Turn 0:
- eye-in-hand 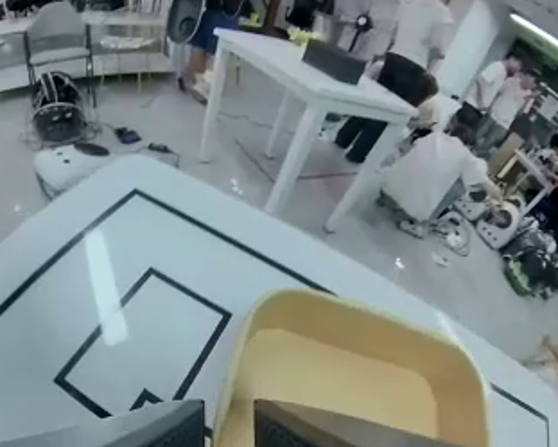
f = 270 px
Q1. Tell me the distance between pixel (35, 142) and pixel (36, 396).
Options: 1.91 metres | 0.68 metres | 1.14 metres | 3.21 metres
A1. 1.91 metres

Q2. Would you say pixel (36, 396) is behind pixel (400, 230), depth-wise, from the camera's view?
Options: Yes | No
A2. No

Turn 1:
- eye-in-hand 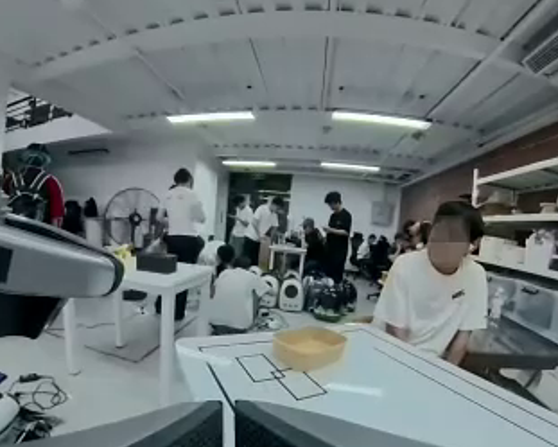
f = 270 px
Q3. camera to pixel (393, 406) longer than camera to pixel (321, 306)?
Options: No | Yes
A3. No

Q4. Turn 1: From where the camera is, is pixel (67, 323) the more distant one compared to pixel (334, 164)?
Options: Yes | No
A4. No

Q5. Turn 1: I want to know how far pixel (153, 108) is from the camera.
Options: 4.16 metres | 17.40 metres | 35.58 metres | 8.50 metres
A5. 4.16 metres

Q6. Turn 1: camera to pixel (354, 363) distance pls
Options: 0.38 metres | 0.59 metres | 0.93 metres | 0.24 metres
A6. 0.59 metres

